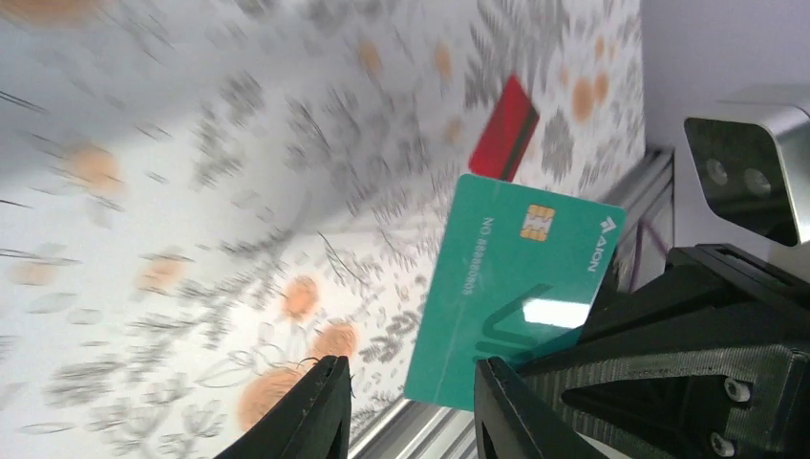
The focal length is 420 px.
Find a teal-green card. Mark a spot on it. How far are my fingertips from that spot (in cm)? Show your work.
Where the fingertips would meet: at (414, 378), depth: about 9.5 cm
Teal-green card: at (530, 238), depth: about 13.0 cm
Ahead = object depth - fingertip depth = 13.0 - 9.5 = 3.5 cm
Right of the fingertips: about 3.7 cm
Down from the fingertips: about -3.1 cm
Straight-line distance = sqrt(ahead^2 + right^2 + down^2) = sqrt(3.5^2 + 3.7^2 + (-3.1)^2) = 6.0 cm
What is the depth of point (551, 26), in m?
0.334
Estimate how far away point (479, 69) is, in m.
0.283
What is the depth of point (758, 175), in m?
0.124
